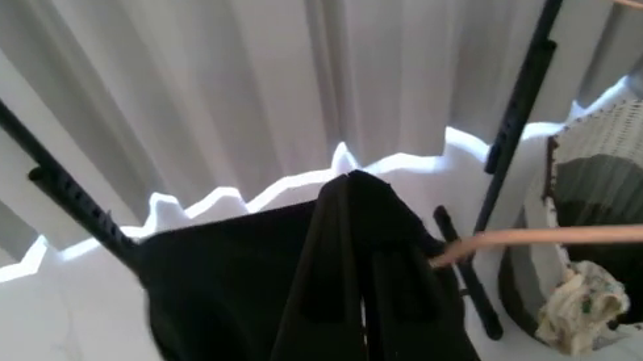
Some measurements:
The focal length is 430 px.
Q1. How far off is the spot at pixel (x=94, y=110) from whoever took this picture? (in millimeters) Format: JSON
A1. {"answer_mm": 1044}

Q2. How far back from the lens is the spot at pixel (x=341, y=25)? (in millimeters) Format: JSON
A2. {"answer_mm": 1036}

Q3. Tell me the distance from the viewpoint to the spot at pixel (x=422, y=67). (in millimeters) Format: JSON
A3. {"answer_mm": 1178}

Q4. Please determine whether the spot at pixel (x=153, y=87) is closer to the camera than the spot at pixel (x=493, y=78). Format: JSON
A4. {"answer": true}

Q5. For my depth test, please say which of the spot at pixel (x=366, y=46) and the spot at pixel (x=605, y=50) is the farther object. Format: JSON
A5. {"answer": "spot at pixel (x=605, y=50)"}

